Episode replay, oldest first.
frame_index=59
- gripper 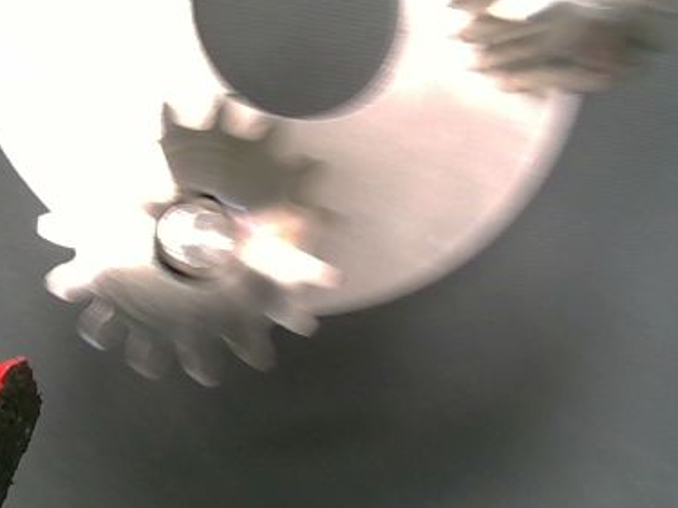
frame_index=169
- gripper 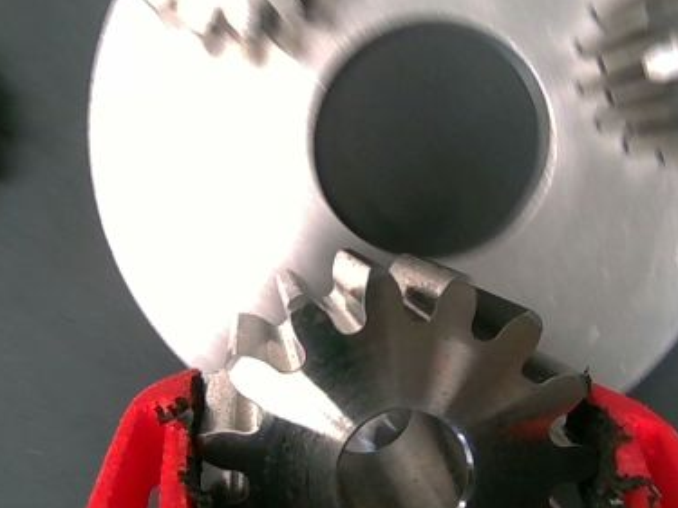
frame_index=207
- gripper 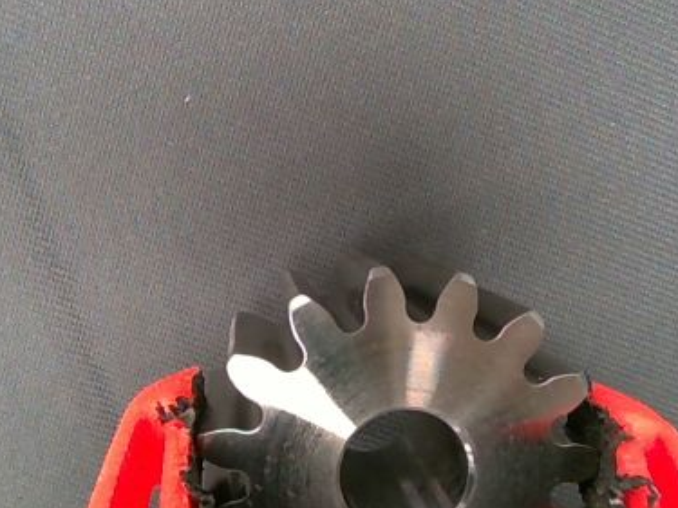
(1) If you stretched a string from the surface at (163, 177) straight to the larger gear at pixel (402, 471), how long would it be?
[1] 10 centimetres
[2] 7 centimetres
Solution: 2
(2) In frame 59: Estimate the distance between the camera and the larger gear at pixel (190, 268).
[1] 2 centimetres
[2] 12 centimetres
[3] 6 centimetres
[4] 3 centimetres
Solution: 2
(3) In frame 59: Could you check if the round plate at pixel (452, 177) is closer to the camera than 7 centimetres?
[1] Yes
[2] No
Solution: 2
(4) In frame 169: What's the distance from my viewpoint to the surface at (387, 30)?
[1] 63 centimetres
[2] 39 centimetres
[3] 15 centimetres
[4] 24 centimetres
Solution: 3
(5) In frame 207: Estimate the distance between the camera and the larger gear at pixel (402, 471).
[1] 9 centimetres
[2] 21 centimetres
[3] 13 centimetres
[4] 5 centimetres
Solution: 1
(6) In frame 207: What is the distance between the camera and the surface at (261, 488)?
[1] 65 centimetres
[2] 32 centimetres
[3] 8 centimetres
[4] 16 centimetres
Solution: 3
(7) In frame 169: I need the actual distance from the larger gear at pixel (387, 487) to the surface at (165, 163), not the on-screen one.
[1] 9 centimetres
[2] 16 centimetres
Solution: 1
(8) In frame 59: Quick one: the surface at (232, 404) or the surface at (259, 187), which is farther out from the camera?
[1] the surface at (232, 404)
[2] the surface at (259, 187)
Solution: 1
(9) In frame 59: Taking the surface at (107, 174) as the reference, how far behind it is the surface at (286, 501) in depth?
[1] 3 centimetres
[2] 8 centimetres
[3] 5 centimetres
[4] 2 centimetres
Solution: 1
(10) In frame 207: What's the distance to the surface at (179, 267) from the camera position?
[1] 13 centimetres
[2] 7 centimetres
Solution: 1
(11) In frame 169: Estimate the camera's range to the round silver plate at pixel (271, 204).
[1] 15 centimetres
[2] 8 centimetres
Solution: 1
